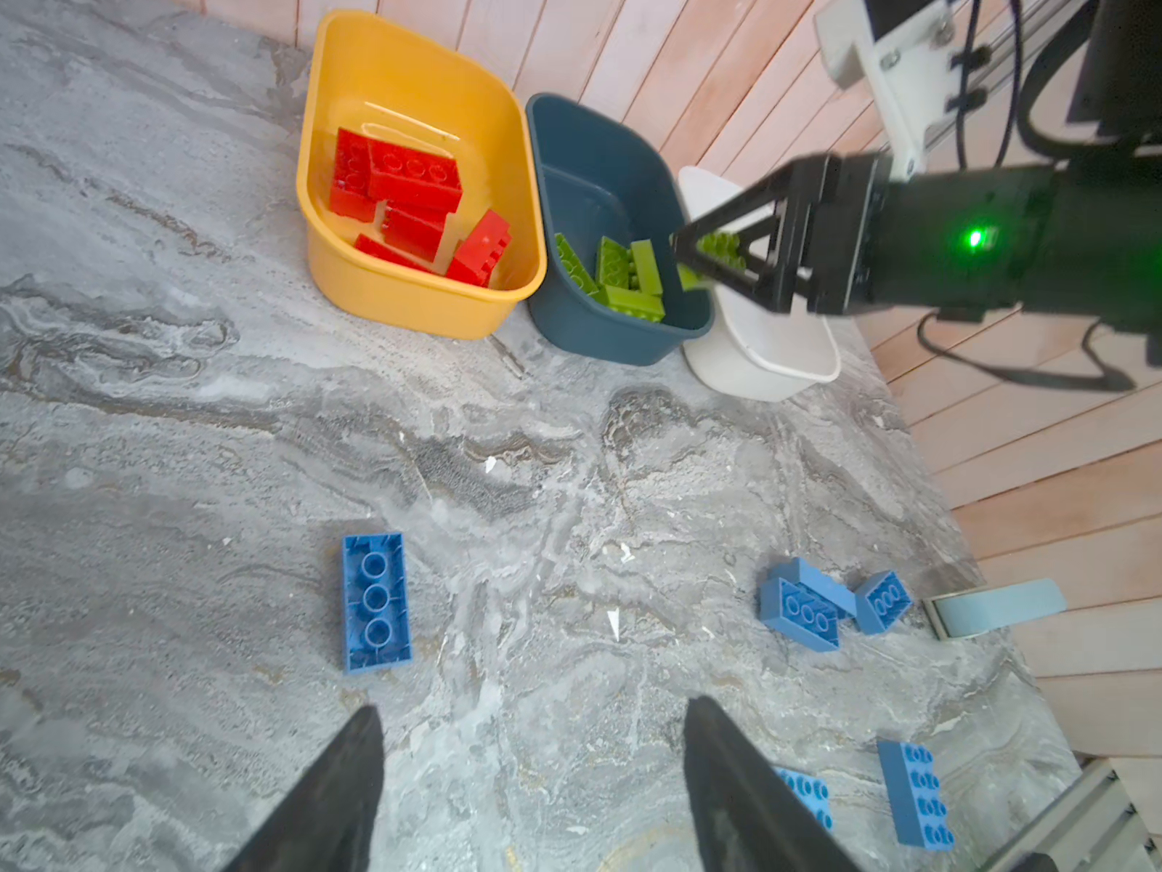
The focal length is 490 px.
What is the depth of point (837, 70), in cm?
22.5
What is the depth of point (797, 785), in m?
0.331
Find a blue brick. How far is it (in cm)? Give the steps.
Pixel: (376, 583)
Edge pixels: (344, 604), (406, 600)
Span in the image = sqrt((406 - 344)**2 + (604 - 600)**2) = 62 px
True span ~ 3.1 cm
Distance = focal length * true span / span in the image = 490 * 3.1 / 62 = 24.5 cm
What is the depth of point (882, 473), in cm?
56.7
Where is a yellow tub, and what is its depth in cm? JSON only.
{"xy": [396, 89], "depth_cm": 41.6}
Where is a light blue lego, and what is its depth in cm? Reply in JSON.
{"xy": [817, 788], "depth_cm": 33.4}
